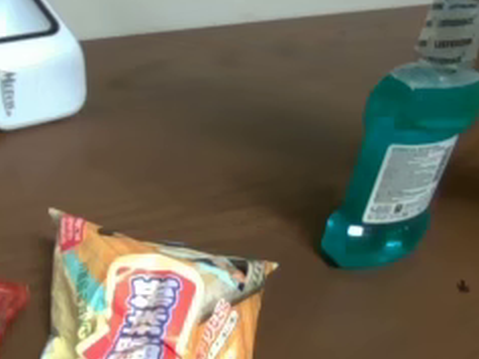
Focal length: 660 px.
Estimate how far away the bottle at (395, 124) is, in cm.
39.3
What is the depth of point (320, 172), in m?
0.540
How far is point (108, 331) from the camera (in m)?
0.290
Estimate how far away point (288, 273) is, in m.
0.431
